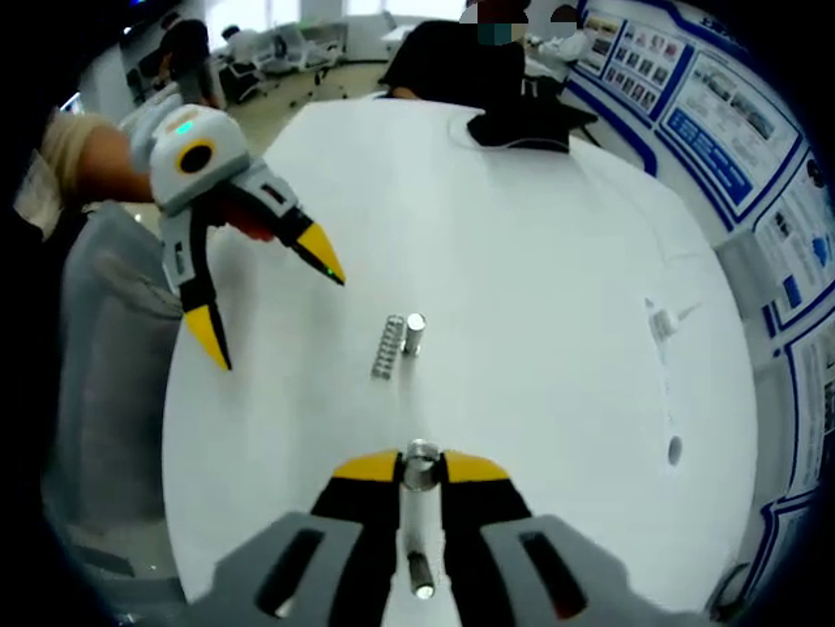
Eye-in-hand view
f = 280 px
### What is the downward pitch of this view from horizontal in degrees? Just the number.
64

